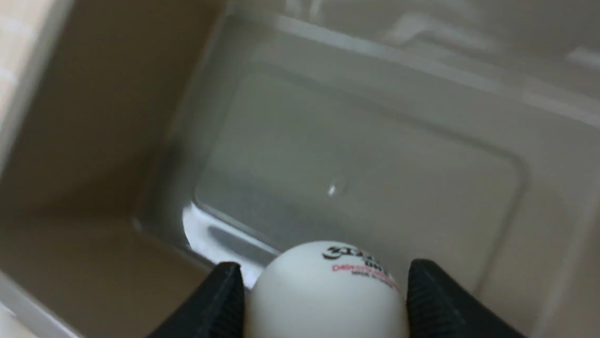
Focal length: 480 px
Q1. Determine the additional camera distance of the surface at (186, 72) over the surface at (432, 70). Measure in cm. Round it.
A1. 5

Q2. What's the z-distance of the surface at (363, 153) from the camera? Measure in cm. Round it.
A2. 26

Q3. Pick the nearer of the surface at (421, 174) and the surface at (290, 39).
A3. surface at (421, 174)

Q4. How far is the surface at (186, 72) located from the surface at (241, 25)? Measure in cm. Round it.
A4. 5

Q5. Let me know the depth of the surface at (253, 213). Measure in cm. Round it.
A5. 28

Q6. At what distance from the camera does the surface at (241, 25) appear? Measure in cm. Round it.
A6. 30

